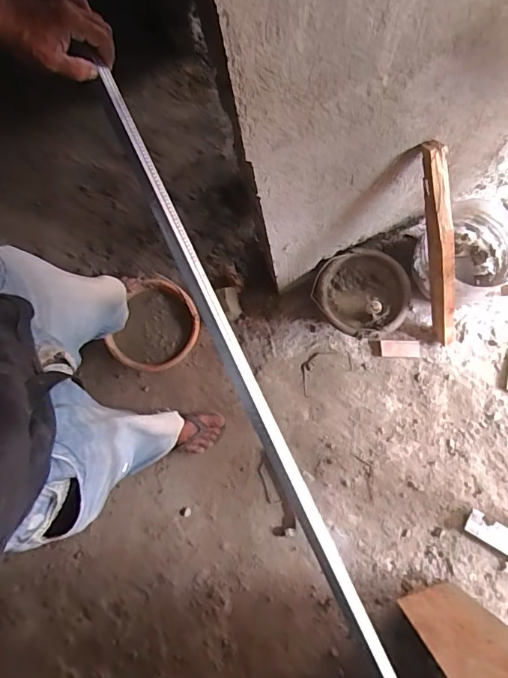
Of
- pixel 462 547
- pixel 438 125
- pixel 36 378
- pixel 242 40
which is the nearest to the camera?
pixel 242 40

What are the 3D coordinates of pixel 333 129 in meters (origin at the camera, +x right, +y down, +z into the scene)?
(0.123, -0.322, 0.674)

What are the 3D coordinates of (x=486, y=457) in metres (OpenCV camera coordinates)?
(0.649, 0.319, 1.293)

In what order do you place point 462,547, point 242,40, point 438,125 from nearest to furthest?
point 242,40, point 438,125, point 462,547

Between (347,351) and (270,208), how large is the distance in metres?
0.645

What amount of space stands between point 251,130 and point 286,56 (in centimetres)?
12.0

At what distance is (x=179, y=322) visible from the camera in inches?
50.74

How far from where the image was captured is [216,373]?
55.33 inches

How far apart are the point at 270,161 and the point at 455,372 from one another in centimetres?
92.4

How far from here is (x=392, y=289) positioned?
1258mm

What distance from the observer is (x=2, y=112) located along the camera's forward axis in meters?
1.573

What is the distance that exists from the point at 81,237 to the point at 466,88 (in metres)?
1.194

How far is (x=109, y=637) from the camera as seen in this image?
133.9 centimetres

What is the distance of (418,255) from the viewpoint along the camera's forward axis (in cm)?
131.7

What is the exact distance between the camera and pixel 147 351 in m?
1.278

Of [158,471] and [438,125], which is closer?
[438,125]

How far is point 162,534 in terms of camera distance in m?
1.351

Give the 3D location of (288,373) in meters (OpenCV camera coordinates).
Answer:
(0.108, 0.092, 1.404)

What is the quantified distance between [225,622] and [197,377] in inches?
24.08

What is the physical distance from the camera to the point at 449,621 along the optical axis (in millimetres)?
992

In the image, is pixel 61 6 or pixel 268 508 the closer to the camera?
pixel 61 6

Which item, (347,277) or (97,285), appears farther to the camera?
(347,277)

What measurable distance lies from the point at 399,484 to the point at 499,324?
555 millimetres
